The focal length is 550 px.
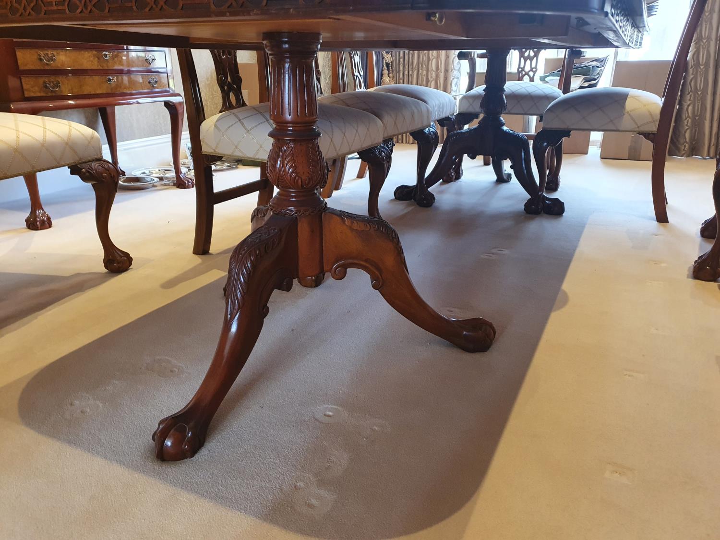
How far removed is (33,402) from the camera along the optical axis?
40.4 inches

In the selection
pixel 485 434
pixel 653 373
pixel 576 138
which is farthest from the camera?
pixel 576 138

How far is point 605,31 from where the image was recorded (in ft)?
3.81

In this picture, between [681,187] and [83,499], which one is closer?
[83,499]

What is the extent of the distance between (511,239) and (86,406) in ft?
4.87

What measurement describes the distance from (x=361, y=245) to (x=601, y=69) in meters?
2.99

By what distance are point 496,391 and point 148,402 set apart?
663 millimetres

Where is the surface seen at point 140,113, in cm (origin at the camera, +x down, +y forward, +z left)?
(-93, 324, 131)

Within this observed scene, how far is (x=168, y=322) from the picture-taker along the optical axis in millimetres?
1350

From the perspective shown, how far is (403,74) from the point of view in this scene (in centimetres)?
411

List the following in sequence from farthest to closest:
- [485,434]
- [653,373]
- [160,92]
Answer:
1. [160,92]
2. [653,373]
3. [485,434]

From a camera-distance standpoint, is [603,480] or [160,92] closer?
[603,480]

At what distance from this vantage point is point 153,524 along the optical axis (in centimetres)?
75

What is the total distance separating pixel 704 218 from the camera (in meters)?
2.23

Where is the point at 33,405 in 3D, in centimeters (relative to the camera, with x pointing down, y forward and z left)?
(25, 102, 61)

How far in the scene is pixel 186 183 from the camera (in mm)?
2799

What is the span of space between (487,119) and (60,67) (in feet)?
5.83

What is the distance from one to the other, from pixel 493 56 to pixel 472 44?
39 cm

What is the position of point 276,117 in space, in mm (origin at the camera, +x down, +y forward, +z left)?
(-280, 1003, 154)

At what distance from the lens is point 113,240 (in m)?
1.99

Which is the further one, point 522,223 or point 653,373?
point 522,223

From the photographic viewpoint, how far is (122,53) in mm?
2455

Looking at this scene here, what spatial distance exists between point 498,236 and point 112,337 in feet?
4.43
